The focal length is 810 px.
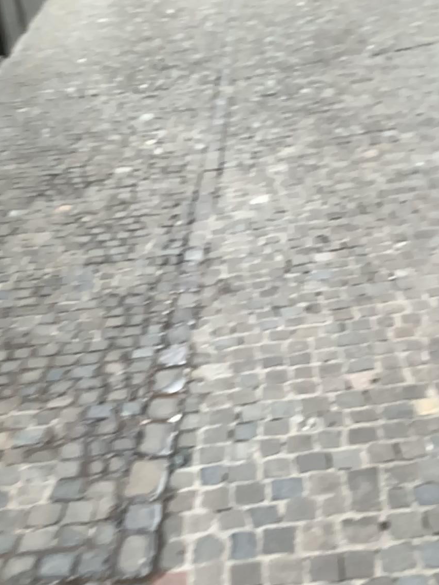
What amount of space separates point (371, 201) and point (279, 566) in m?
2.60

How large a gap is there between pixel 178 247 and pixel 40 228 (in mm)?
982

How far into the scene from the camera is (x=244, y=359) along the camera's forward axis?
3.06m

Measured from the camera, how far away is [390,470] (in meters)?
2.34

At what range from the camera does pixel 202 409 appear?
2.81 m

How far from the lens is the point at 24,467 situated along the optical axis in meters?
2.66

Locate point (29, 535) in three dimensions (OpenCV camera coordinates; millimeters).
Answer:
(-549, 705, 2351)

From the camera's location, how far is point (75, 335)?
3.46 m

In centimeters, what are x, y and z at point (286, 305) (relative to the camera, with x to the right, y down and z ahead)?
(28, 5, 339)

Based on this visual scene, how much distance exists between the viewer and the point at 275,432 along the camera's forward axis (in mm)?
2614

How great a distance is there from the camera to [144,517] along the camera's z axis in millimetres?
2345

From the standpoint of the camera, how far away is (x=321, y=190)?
4.56 metres

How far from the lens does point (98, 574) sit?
85.3 inches

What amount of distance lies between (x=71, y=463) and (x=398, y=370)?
115cm

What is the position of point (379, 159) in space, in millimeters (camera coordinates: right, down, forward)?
(970, -809, 4892)
